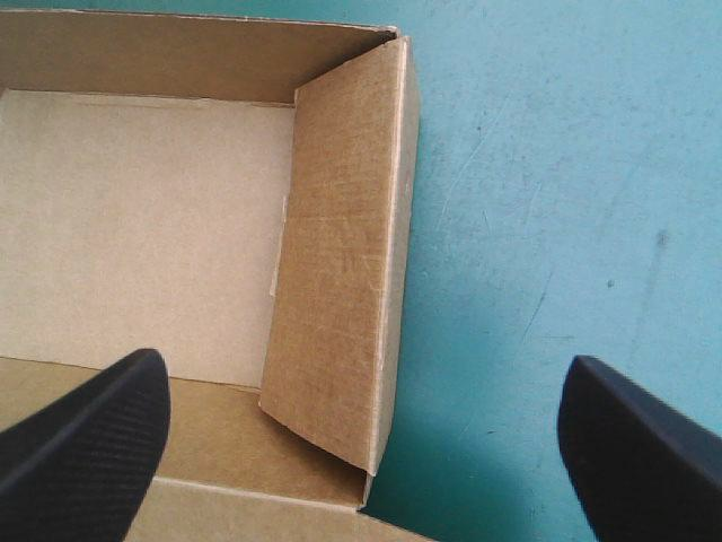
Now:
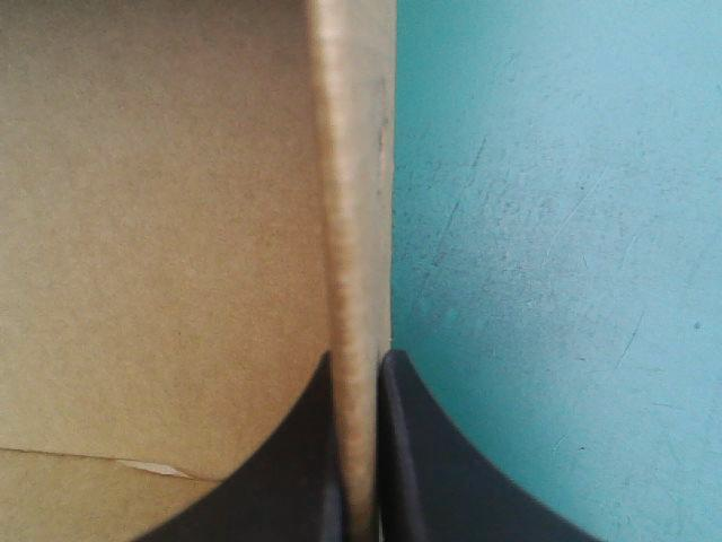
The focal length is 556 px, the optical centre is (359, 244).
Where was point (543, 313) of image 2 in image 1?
[441, 283]
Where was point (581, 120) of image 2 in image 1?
[475, 40]
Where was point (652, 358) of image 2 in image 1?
[562, 325]
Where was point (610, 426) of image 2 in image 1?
[519, 405]
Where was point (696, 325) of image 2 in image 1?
[609, 283]
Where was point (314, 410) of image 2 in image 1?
on the gripper
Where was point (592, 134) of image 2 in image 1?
[489, 59]
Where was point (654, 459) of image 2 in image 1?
hidden
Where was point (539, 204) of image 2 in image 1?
[431, 151]
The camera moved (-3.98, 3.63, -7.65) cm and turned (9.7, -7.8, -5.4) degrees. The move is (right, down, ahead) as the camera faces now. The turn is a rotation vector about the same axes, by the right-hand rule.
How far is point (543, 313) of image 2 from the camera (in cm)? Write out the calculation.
In image 1: (441, 283)
Lens distortion: small
Without the rotation = (441, 283) rotated by (-9.7, 7.8, 5.4) degrees = (515, 394)
Parallax in y = 394 - 313 = 81 px
Pixels from centre = 394 - 244 = 150 px
Depth = (focal length * move down - pixels from centre * move ahead) / parallax = (556 * 3.63 - 150 * (-7.65)) / 81 = (2018.28 - (-1147.5)) / 81 = 3165.78 / 81 = 39.1 cm
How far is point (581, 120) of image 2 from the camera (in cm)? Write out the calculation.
In image 1: (475, 40)
Lens distortion: small
Without the rotation = (475, 40) rotated by (-9.7, 7.8, 5.4) degrees = (564, 151)
Parallax in y = 151 - 120 = 31 px
Pixels from centre = 151 - 244 = -93 px
Depth = (focal length * move down - pixels from centre * move ahead) / parallax = (556 * 3.63 - (-93) * (-7.65)) / 31 = (2018.28 - 711.45) / 31 = 1306.83 / 31 = 42.2 cm
